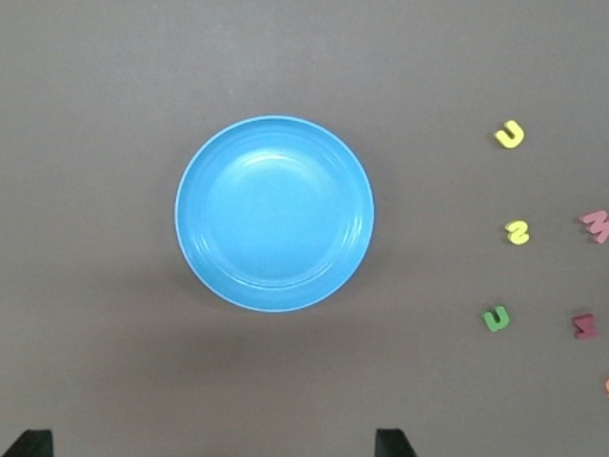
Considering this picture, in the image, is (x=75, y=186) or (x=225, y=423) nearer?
(x=75, y=186)

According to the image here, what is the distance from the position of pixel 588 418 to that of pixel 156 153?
1.834ft

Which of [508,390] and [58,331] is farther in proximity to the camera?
[508,390]

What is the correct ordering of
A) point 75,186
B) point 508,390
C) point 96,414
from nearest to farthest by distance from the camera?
point 75,186
point 96,414
point 508,390

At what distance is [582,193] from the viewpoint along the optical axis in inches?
23.67

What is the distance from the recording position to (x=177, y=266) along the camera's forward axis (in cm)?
56.5

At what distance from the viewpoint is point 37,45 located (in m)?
0.518

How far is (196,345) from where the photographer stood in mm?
579

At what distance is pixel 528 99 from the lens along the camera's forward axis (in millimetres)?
580

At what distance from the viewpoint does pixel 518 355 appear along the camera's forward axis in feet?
2.033

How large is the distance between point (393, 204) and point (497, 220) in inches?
4.42

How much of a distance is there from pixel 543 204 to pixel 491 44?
0.175 m

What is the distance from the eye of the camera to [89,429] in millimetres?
580

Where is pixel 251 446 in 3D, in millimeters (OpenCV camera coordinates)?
(-60, 244, 602)

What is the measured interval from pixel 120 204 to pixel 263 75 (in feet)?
0.647

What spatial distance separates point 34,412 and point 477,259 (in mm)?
511

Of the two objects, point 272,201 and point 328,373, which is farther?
point 328,373

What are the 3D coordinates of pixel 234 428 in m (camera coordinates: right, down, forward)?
(-0.079, 0.222, 0.597)

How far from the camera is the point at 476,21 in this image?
1.847ft

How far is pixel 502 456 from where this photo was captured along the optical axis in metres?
0.636

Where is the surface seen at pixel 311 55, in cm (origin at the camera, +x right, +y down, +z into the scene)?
(0.6, -17.3, 54.9)

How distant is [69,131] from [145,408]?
0.308m

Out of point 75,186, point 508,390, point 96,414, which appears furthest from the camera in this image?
point 508,390
